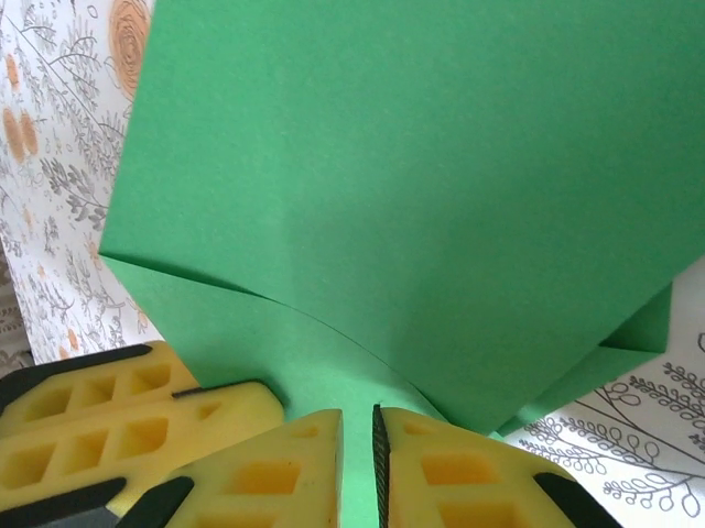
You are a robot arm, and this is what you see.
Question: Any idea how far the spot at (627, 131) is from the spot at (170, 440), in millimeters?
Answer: 105

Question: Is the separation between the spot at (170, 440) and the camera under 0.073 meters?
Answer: no

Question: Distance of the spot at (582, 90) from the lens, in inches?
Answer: 2.6

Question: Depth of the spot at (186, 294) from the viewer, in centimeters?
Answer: 9.2

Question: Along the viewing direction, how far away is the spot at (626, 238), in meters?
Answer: 0.071

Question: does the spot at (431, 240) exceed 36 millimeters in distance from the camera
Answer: yes

